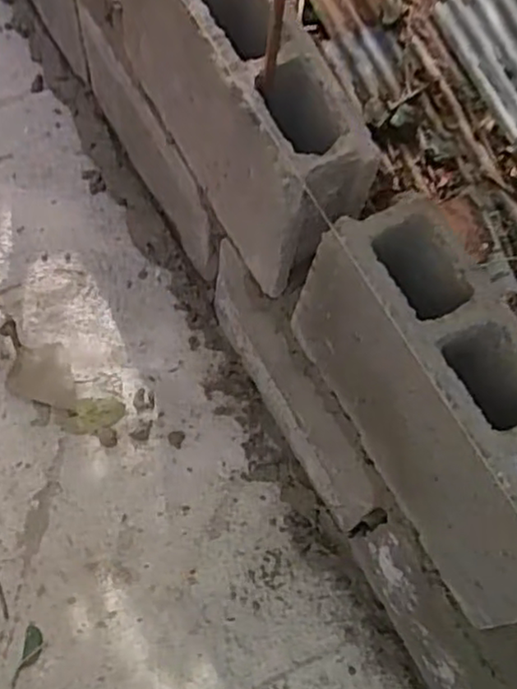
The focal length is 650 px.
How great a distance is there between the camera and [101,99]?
3.900ft

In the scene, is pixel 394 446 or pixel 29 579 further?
pixel 29 579

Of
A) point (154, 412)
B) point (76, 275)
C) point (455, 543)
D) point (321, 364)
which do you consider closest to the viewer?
point (455, 543)

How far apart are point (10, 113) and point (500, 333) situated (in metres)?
0.997

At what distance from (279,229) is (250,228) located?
0.254ft

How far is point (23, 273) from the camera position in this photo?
43.59 inches

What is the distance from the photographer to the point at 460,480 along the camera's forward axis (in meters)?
0.603

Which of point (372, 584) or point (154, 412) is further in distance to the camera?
point (154, 412)

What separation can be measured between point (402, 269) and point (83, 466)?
0.562 m

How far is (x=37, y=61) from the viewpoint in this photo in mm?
1317

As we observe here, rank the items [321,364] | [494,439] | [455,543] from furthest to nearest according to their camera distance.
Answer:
[321,364] → [455,543] → [494,439]

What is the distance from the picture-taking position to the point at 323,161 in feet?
2.291

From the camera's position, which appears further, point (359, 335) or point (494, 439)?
point (359, 335)

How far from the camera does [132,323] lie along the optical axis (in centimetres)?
108.8

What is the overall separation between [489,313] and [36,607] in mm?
689

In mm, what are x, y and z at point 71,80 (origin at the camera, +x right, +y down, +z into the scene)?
(-331, -436, 1264)

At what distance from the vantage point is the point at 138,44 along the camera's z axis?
917 millimetres

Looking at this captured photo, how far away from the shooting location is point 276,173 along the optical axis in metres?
0.686

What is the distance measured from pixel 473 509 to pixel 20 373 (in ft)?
2.324

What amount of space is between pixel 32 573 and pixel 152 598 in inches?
7.05

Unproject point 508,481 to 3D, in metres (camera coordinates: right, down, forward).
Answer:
(0.202, 0.115, 0.542)

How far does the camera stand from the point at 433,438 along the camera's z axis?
0.617 meters

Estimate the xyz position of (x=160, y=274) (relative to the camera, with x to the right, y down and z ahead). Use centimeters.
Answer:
(-16.3, -10.4, 112.6)
